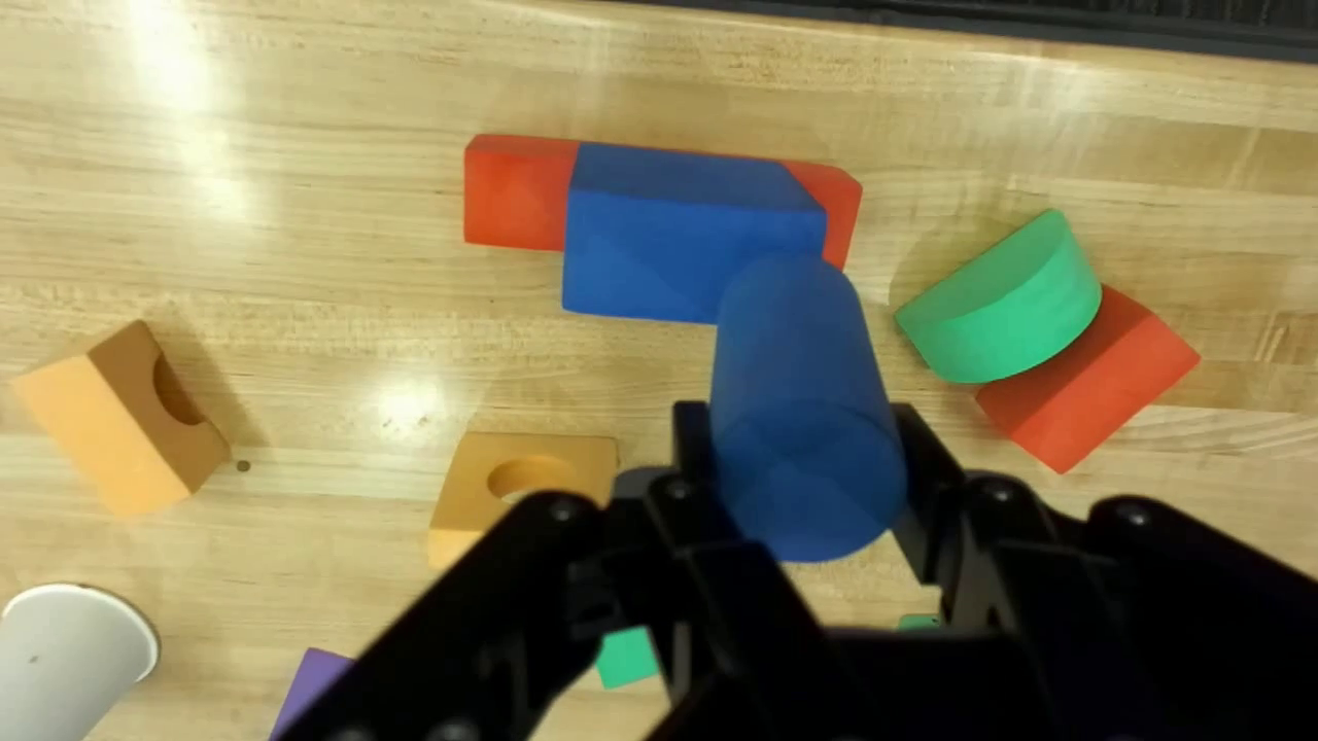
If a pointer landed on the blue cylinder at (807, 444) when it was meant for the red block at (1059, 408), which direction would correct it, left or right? right
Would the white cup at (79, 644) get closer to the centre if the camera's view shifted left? yes
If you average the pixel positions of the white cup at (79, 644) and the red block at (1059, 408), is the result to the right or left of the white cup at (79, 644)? right
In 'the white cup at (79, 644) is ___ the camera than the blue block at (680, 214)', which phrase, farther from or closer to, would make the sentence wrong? closer to
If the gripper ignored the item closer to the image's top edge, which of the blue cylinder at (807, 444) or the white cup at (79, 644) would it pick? the white cup
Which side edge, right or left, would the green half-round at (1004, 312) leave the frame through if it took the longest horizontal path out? left
